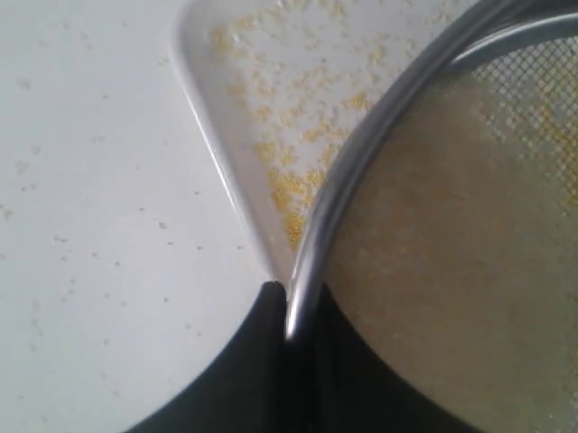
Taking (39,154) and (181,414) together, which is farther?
(39,154)

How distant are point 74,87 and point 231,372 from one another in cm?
19.2

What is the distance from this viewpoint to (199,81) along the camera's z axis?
22.0 cm

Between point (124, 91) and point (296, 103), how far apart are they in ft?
0.279

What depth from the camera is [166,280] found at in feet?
0.713

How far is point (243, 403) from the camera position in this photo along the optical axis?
66 millimetres

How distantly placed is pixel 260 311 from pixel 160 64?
6.41 inches

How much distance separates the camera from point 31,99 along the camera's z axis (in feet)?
0.721

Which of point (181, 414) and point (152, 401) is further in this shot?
point (152, 401)

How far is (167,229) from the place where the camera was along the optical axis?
218 millimetres

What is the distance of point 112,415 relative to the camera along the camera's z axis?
21.6 cm

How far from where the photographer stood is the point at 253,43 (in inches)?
8.56

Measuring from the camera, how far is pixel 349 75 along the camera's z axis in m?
0.216

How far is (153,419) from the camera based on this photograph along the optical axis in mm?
62

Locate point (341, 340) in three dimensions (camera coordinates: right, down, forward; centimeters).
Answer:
(1.0, 2.8, 8.6)

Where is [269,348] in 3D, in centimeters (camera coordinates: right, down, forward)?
(-0.3, 2.8, 8.3)

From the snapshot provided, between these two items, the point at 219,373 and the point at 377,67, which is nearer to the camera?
the point at 219,373

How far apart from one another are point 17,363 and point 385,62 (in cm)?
23.0

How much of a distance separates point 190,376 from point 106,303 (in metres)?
0.054

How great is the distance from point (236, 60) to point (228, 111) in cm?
2.5

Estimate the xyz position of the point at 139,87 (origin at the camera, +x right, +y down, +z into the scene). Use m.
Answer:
(-0.073, -0.054, 0.220)
